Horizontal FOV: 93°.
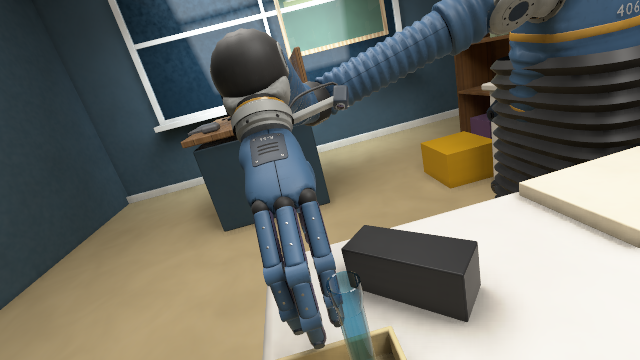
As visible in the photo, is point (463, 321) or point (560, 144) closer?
point (463, 321)

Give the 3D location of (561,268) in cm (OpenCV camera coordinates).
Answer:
(24.8, 9.1, 31.4)

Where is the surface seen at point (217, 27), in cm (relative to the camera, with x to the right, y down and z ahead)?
(-115.7, -172.1, 344.2)

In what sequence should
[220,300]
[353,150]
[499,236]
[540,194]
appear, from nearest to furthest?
[499,236], [540,194], [220,300], [353,150]

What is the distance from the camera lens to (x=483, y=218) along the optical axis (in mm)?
429

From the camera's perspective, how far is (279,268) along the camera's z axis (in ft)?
0.768

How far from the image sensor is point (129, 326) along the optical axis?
5.286 feet

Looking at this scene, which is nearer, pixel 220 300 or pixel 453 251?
pixel 453 251

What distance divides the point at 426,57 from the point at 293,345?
2.314ft

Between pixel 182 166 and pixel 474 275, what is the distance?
4102 mm

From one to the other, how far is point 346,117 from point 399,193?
1.914 meters

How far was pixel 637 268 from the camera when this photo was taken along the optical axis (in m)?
0.292

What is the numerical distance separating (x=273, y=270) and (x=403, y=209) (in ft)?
6.378

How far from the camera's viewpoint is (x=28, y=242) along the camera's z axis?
2445 mm

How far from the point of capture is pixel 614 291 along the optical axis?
0.902 feet

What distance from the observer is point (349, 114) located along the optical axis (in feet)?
13.037

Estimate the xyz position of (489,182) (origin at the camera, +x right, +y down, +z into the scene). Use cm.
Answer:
(119.1, 1.8, 214.3)

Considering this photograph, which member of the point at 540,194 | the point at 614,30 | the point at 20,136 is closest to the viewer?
the point at 540,194

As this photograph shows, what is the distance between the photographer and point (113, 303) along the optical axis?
1852 mm

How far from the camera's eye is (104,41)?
11.096 ft

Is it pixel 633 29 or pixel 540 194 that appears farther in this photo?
pixel 633 29

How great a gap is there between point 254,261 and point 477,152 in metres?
1.682
